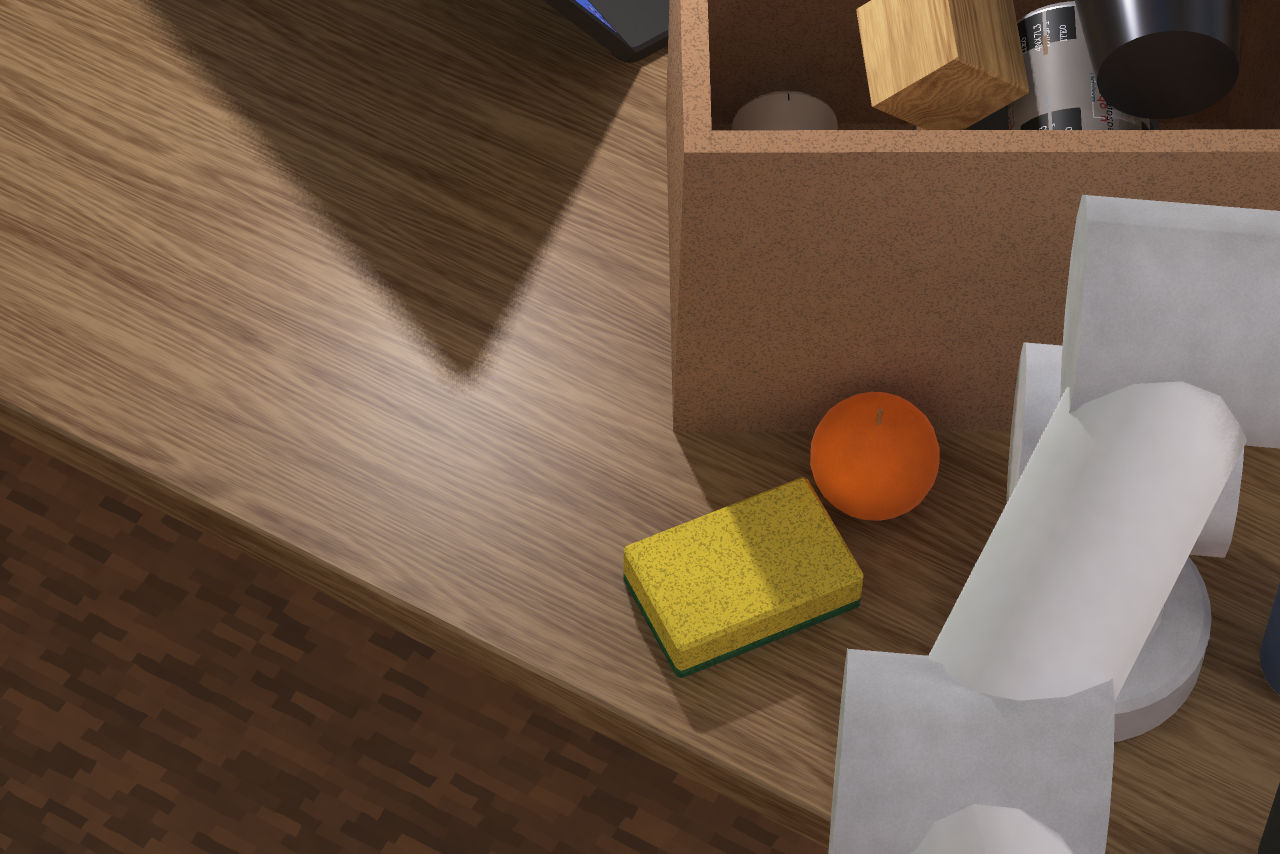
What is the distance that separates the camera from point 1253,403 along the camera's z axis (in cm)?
133.8

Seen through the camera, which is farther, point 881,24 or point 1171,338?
point 881,24

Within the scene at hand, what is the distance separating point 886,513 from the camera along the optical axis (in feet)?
5.883

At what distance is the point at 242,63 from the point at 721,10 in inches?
10.42

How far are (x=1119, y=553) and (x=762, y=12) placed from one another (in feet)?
2.008

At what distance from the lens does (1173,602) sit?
1757mm

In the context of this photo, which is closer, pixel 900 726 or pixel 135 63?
pixel 900 726

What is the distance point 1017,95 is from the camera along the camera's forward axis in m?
1.779

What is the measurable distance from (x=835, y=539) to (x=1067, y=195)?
0.204 metres

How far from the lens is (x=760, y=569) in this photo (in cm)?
177.2

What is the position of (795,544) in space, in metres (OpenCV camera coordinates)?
(0.073, 0.055, 1.780)

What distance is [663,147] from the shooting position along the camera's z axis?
6.380 ft

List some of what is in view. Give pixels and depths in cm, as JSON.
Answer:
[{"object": "cube", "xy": [942, 59], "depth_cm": 174.7}]

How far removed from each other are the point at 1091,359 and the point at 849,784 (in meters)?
0.172

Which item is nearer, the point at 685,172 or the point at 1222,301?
the point at 1222,301

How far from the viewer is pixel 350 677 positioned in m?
2.493

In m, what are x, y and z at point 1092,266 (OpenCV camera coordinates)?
(0.158, -0.056, 1.331)

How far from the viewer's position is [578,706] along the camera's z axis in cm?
177.6
